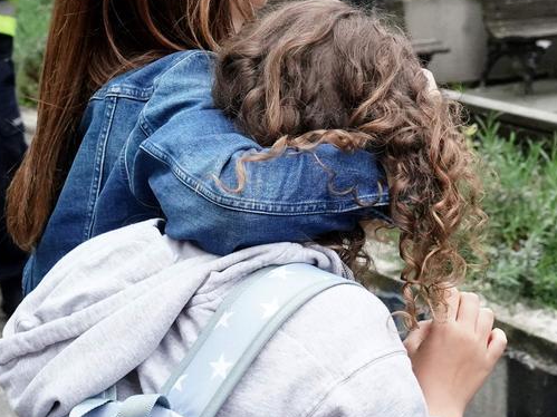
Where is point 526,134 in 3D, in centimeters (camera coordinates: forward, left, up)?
(522, -91, 27)

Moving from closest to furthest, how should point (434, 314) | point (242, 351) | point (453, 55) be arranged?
point (242, 351) → point (434, 314) → point (453, 55)

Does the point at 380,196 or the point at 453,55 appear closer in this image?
the point at 380,196

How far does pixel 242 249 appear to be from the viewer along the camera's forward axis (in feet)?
5.10

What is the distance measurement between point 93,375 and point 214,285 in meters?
0.16

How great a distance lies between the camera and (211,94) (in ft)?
5.53

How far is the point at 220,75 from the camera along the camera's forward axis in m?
1.66

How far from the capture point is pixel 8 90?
558cm

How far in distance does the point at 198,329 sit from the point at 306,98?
28cm

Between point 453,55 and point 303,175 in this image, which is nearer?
point 303,175

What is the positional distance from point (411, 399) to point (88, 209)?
0.57 metres

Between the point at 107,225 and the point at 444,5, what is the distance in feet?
32.0

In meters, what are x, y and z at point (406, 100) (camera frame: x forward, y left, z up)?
(1.56, -0.14, 0.12)

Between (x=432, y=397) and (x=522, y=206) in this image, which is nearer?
(x=432, y=397)

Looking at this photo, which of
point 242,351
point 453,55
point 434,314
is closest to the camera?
point 242,351

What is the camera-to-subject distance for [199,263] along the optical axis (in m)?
1.55

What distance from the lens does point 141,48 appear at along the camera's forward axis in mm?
1899

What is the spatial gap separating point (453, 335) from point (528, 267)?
2156 millimetres

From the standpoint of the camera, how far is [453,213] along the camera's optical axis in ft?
5.16

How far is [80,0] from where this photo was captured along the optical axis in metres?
1.91

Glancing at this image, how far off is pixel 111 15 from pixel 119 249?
1.41 ft

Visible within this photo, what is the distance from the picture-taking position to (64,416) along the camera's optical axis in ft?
4.96

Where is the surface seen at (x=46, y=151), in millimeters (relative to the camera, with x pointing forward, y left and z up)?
(1977, 324, 80)
